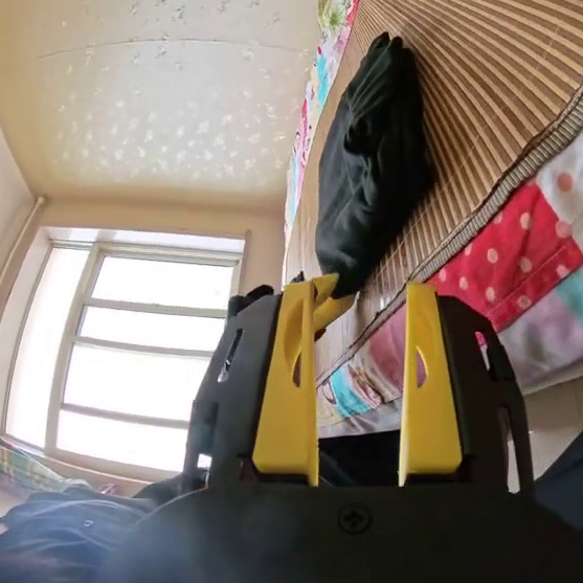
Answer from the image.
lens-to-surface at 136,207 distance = 2.26 meters
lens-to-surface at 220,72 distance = 1.40 meters
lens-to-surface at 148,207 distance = 2.27 meters
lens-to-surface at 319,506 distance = 0.05 meters
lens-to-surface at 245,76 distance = 1.42 meters
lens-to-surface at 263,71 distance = 1.39 meters
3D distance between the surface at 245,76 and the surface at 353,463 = 1.87 meters
